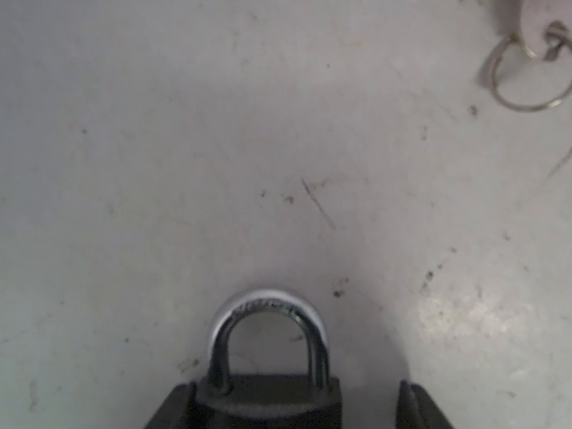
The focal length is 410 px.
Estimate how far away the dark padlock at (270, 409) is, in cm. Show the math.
Actual span ≈ 3.1 cm
Edge pixels: (195, 409), (341, 409)
Apparent span = 341 − 195 = 146 px
Distance from the camera = focal length × actual span / apparent span = 410 × 3.1 / 146 = 8.7 cm
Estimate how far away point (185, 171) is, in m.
0.087
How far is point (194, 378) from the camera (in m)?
0.096
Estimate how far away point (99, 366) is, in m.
0.096
